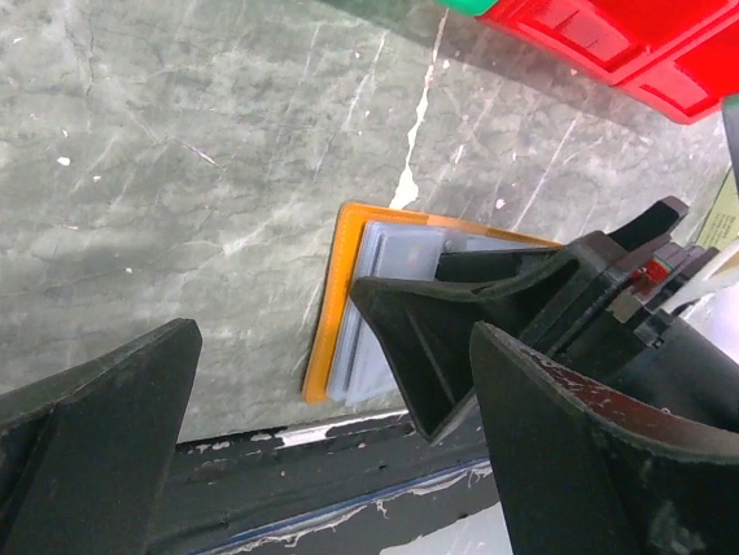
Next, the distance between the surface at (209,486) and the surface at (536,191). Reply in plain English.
It's about 25.8 centimetres.
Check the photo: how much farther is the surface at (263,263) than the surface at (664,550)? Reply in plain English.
About 15.9 centimetres.
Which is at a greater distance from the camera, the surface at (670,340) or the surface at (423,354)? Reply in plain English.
The surface at (423,354) lies farther out.
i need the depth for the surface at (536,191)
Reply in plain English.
33.1 centimetres from the camera.
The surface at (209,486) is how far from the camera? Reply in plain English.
24.4 centimetres.
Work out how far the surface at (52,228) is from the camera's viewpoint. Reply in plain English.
I'd estimate 16.6 centimetres.
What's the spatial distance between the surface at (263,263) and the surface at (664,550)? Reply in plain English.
About 18.3 centimetres apart.
